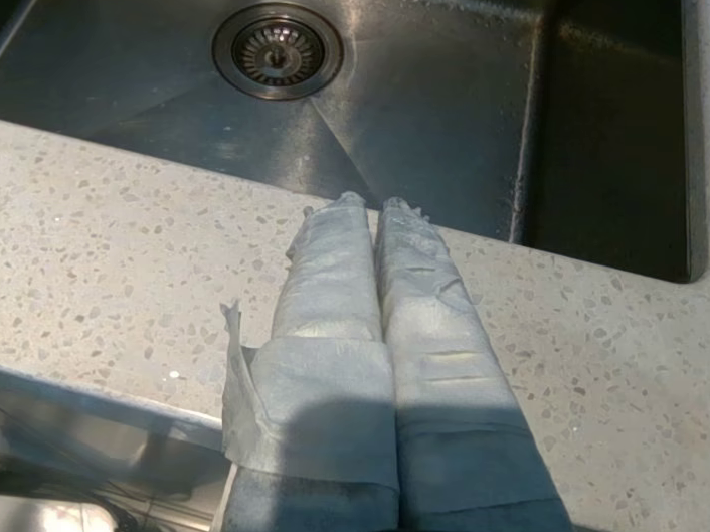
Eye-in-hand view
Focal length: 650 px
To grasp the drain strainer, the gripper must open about 0.116 m.
